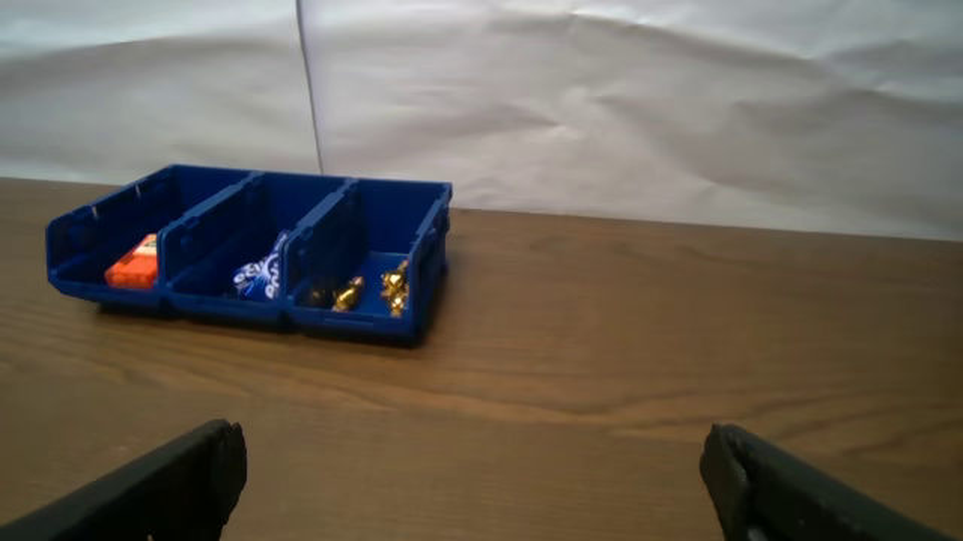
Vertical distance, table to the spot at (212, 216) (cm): 7
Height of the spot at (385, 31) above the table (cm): 20
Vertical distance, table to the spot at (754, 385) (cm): 0
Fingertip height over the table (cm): 17
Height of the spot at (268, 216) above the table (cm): 4
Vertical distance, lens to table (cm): 25
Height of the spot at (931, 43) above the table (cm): 21
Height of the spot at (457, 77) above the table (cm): 16
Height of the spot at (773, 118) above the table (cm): 13
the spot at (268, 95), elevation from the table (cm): 13
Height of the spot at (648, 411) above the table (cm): 0
